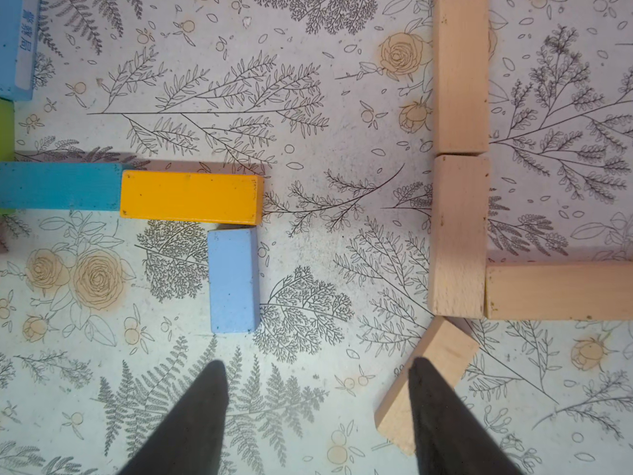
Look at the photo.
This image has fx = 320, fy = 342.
fingertip move to the light blue block at (6,28): 21.6 cm to the left, 8.5 cm up and 18.3 cm forward
fingertip move to the plain blocks at (460,73): 8.5 cm to the right, 6.2 cm up and 14.5 cm forward
